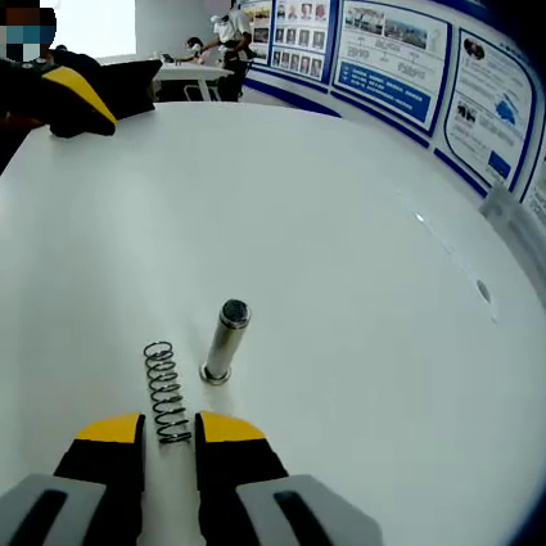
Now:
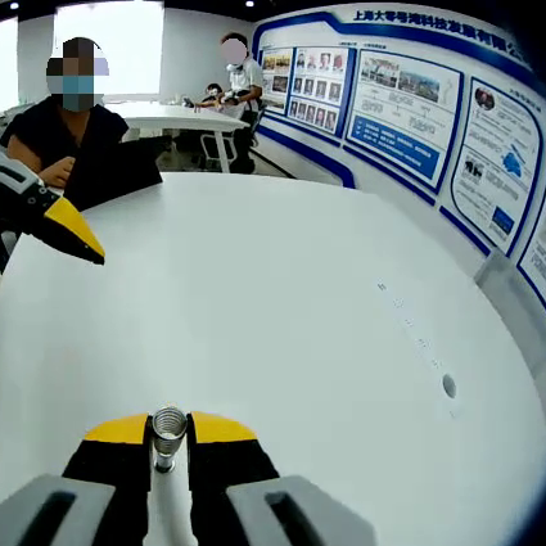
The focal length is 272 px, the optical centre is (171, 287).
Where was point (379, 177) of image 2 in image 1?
[370, 121]
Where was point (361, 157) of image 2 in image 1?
[350, 101]
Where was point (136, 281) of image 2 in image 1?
[141, 182]
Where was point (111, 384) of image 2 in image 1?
[123, 285]
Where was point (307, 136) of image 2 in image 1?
[292, 84]
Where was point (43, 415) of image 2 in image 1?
[33, 338]
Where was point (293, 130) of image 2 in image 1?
[277, 79]
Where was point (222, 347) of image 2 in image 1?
[256, 235]
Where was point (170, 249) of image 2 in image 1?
[174, 155]
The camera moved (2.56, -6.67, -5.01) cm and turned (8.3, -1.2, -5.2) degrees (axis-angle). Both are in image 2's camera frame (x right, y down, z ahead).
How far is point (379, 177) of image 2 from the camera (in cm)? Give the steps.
Same point in image 1: (370, 121)
Lens distortion: too large to triangulate
Depth by eye ≈ 172.1 cm
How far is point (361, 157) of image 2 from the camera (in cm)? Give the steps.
Same point in image 1: (350, 101)
Lens distortion: too large to triangulate
Depth by eye ≈ 187.1 cm
